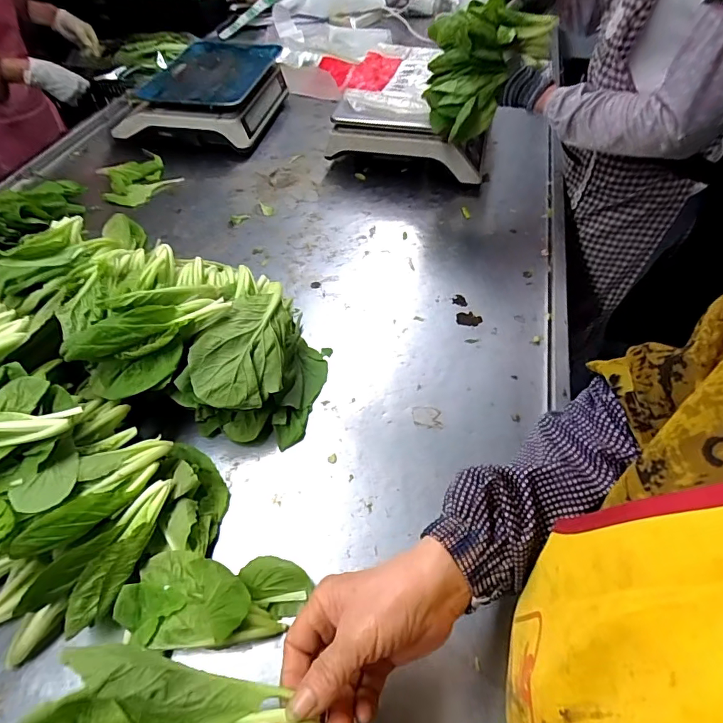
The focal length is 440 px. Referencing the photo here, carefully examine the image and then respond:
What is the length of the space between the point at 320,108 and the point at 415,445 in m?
0.952

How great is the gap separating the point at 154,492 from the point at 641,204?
0.854 metres

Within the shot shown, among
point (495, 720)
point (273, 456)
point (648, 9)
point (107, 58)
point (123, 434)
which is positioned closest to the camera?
point (495, 720)

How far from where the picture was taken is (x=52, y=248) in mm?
509

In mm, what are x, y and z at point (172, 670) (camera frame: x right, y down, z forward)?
(-115, 188, 270)

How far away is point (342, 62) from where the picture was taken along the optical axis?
49.34 inches

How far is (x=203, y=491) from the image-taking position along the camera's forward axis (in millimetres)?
485

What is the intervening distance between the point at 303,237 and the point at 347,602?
62.7 centimetres

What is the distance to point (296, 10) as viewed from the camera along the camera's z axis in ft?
4.993

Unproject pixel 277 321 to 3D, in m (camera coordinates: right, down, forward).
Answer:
(-0.103, -0.050, 0.544)

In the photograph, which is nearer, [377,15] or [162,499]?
[162,499]

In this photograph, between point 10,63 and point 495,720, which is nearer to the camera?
point 495,720

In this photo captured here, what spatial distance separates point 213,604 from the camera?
38.3 centimetres

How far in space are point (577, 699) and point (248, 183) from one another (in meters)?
0.933

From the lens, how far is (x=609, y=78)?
697 mm

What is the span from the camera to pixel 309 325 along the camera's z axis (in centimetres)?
64.5

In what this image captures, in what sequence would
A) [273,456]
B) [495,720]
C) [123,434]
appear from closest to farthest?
[495,720]
[123,434]
[273,456]

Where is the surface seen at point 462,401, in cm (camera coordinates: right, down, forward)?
(12.7, 5.1, 56.2)

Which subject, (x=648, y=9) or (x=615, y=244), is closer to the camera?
(x=648, y=9)

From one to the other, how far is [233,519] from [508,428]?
331 millimetres

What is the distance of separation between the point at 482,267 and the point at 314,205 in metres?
0.336

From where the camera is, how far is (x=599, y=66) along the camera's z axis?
0.720 metres

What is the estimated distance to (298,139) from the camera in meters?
1.027
